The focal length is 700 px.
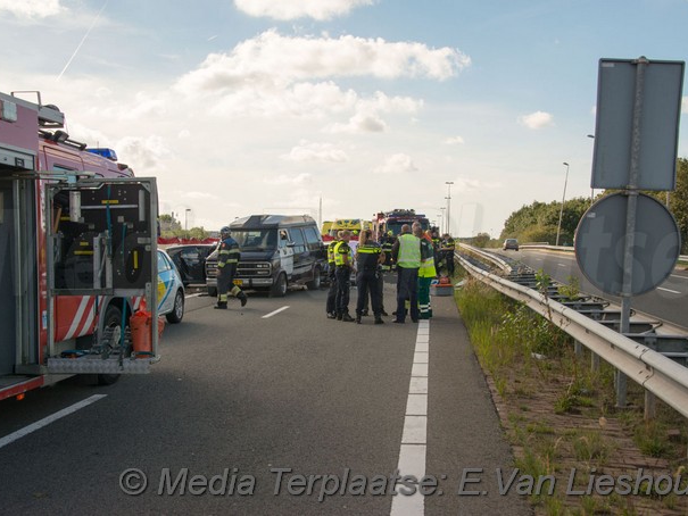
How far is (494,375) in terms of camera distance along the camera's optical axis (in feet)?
27.8

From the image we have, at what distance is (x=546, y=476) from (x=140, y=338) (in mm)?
4479

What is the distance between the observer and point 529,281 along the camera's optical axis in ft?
43.9

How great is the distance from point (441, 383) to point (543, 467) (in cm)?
319

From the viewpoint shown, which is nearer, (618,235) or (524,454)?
(524,454)

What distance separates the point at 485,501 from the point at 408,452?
1.09 metres

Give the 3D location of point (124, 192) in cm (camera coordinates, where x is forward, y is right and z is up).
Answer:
(751, -235, 70)

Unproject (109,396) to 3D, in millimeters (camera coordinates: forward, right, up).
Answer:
(7630, -2547, -1503)

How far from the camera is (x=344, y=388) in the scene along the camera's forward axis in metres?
7.95

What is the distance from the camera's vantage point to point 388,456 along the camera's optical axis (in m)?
5.49

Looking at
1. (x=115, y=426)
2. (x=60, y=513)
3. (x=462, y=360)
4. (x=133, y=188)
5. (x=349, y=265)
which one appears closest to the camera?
(x=60, y=513)

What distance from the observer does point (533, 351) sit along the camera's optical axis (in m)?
9.76

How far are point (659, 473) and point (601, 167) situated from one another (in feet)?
9.52

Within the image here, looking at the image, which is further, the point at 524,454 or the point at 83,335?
the point at 83,335

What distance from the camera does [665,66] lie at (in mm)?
6529

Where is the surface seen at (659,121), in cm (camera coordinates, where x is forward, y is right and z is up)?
(657, 293, 128)

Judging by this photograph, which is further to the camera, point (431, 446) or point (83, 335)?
point (83, 335)

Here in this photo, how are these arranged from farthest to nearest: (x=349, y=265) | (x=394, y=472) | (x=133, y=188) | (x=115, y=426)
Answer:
1. (x=349, y=265)
2. (x=133, y=188)
3. (x=115, y=426)
4. (x=394, y=472)

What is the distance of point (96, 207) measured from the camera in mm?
7622

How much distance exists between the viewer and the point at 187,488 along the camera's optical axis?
4849mm

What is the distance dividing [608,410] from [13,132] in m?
6.07

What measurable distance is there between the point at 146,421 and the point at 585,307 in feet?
19.7

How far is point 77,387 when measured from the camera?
8084mm
